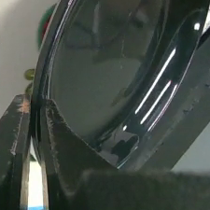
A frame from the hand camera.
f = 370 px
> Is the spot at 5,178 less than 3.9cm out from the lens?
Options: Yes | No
No
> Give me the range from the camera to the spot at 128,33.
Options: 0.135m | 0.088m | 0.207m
0.207m
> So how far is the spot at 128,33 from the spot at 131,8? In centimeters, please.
1.5cm.
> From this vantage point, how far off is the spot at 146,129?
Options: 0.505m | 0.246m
0.246m
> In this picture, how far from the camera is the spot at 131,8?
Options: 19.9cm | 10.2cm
19.9cm
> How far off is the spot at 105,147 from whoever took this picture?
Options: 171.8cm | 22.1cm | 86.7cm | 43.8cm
22.1cm
